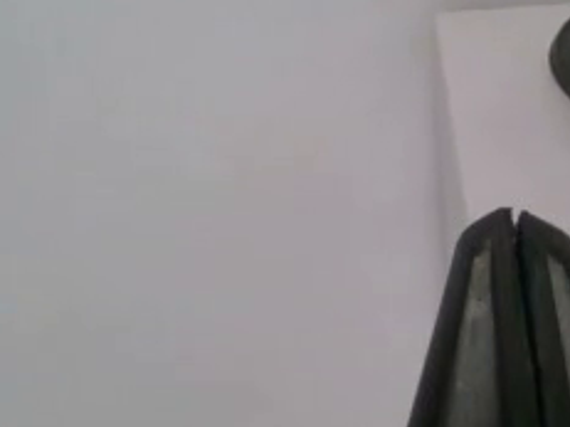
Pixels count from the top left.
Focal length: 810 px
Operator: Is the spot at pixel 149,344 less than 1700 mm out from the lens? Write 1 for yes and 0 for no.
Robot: 1
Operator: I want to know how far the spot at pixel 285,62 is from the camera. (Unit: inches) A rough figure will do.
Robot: about 21 in
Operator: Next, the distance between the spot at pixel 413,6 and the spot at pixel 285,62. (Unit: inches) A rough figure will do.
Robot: about 4 in
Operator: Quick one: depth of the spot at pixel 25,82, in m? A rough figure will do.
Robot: about 0.56 m
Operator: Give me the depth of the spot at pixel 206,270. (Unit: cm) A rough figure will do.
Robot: about 63 cm
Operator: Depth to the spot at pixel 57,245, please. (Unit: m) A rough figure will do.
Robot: about 0.63 m
